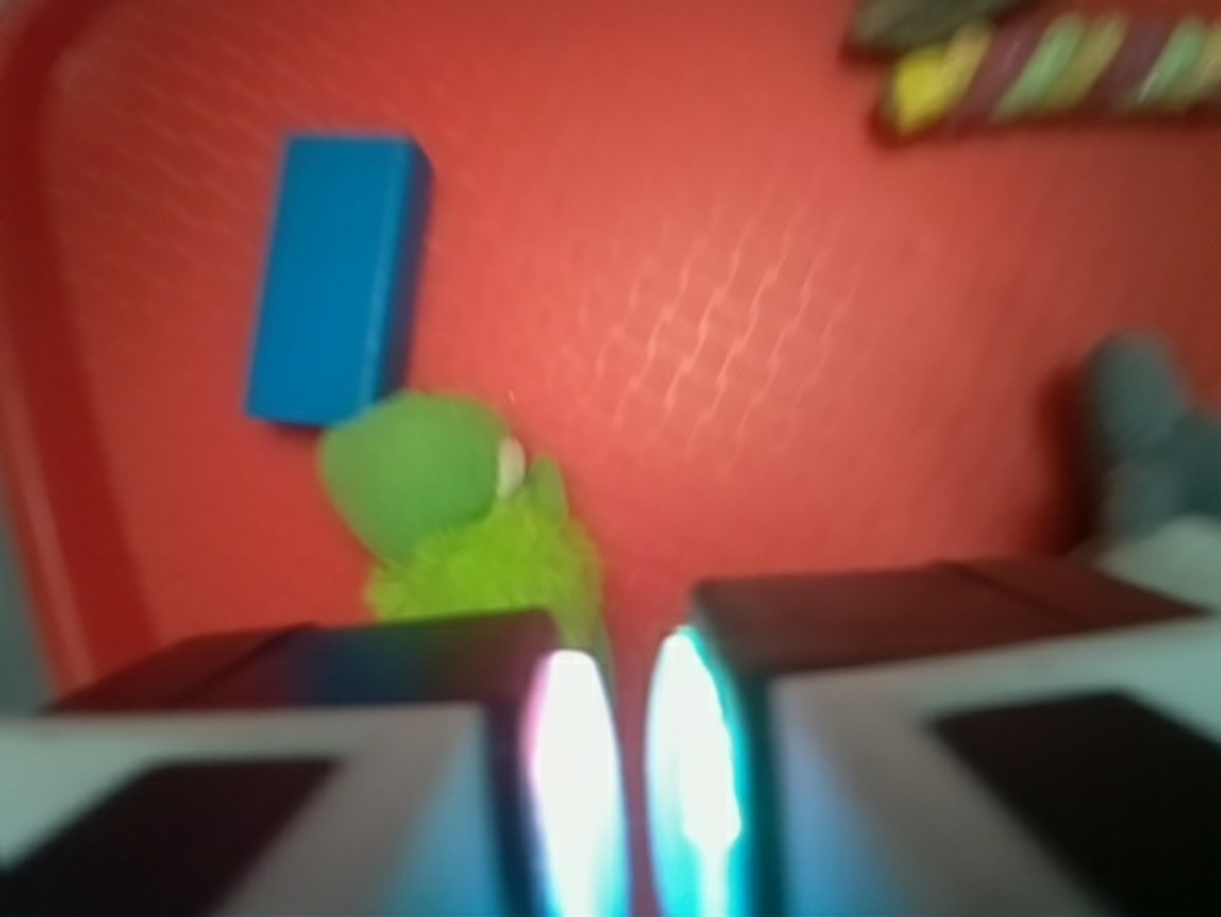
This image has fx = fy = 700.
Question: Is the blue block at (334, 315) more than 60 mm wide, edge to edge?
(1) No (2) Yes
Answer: 1

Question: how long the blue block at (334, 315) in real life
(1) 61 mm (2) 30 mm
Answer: 1

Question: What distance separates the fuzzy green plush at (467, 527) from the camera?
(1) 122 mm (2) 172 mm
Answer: 1

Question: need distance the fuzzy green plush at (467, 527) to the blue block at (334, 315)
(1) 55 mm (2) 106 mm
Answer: 1

